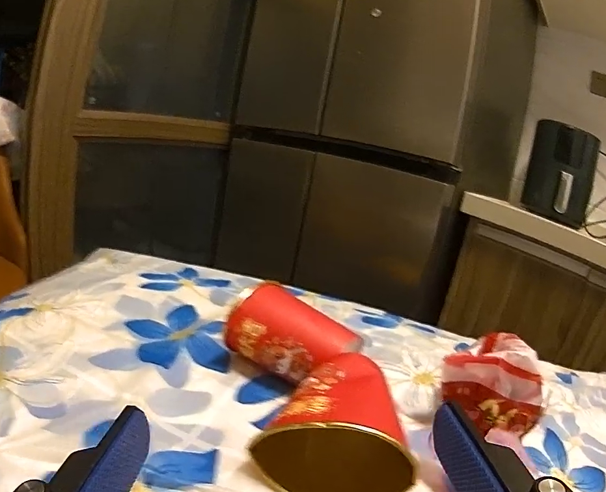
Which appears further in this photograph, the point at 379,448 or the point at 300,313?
the point at 300,313

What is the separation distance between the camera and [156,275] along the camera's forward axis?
0.439 metres

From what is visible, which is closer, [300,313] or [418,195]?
[300,313]

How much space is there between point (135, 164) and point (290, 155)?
17.65 inches

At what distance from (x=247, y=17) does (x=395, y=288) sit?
1035mm

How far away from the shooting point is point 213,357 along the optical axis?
294mm

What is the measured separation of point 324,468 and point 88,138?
1.031m

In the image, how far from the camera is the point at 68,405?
0.196m

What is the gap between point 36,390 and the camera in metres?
0.198

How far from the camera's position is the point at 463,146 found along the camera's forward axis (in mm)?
811

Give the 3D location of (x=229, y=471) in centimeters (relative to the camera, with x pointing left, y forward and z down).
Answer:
(3.9, 18.5, 11.9)

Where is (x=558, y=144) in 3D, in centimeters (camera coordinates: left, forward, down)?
(-75.7, 98.8, -33.2)

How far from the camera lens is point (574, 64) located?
109.5 cm

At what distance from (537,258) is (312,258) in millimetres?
572

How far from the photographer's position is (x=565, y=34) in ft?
3.578

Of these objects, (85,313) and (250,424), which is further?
(85,313)

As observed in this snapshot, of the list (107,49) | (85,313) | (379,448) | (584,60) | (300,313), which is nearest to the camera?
(379,448)

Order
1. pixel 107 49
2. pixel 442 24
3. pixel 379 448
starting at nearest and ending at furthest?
pixel 379 448
pixel 442 24
pixel 107 49

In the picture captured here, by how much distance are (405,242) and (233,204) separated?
586mm

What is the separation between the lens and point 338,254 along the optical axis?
3.266 feet

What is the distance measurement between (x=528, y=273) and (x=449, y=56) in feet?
1.700

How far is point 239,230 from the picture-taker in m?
1.227

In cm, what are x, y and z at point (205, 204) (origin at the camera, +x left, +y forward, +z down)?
(32.6, 130.9, -14.6)
